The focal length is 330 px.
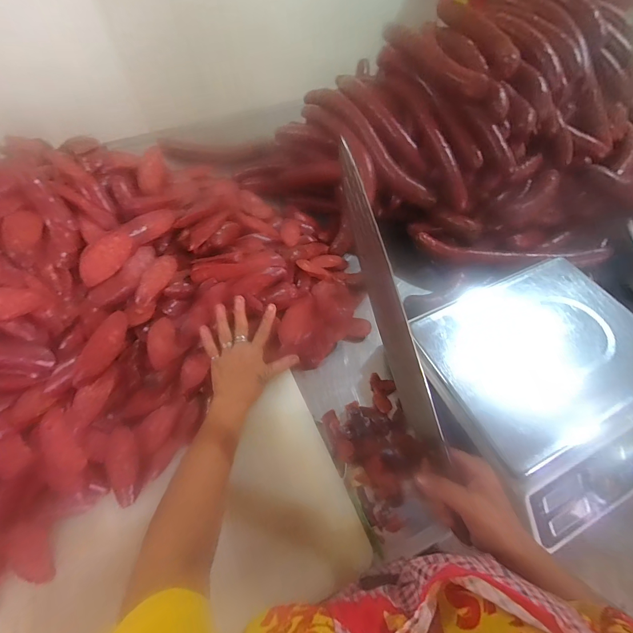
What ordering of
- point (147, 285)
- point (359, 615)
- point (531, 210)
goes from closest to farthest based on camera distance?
point (359, 615) < point (147, 285) < point (531, 210)

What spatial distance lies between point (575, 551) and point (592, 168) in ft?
5.03

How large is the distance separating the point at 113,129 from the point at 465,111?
7.350 feet

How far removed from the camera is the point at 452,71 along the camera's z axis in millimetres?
584

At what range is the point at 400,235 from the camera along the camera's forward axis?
694 mm

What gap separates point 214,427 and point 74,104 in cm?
241.0

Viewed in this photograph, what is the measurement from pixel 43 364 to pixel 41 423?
0.241 ft

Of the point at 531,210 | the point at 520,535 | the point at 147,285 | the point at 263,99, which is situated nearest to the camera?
the point at 520,535

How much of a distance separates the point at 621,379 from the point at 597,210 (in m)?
0.34

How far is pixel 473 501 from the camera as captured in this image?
1.023ft

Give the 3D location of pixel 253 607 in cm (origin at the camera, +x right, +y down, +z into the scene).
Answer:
(-7.0, 32.1, 36.5)

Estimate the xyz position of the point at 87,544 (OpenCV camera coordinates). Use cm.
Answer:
(-28.3, 28.2, 41.0)

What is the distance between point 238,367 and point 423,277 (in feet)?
1.49

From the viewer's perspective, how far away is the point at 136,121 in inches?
80.47

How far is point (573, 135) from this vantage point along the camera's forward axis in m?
0.65

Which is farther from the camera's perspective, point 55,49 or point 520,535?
point 55,49

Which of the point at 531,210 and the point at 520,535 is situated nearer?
the point at 520,535

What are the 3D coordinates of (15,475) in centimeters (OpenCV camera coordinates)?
(-35.8, 18.9, 39.4)

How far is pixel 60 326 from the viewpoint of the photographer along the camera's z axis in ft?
1.36

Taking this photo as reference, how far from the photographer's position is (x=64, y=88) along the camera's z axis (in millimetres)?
1872

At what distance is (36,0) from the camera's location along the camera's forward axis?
5.225 feet

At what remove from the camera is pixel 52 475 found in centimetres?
41.1

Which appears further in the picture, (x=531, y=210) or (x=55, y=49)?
(x=55, y=49)
